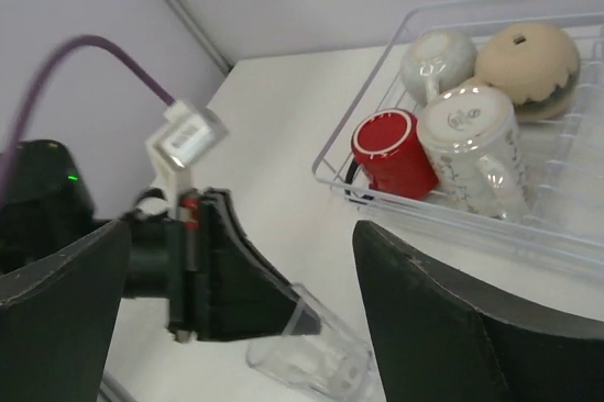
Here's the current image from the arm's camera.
Which way must the white patterned mug at 468,127 move to be centred horizontally in the photo, right or left? left
How should the gripper move sideways to line up with the dish rack at 558,236: to the left or to the right? right
left or right: which way does the red mug at 387,149 go to reach the dish rack at 558,236? right
Is the dish rack at 558,236 located up or down from the red mug at 387,149, as seen in the picture? down
Looking at the picture, is the dish rack at 558,236 down or up from the white patterned mug at 468,127? Just say which. down
